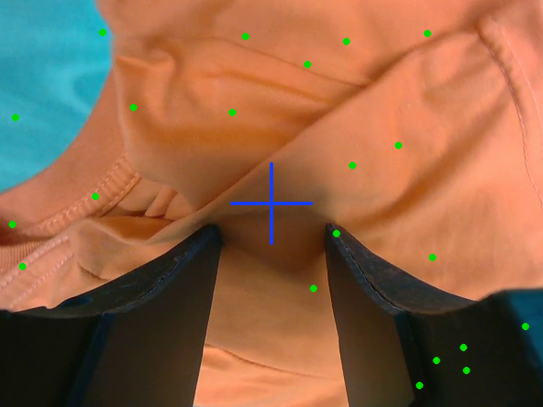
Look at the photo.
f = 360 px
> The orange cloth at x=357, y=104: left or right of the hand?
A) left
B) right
B) right
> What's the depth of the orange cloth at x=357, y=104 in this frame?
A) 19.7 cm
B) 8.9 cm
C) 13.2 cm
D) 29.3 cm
C) 13.2 cm
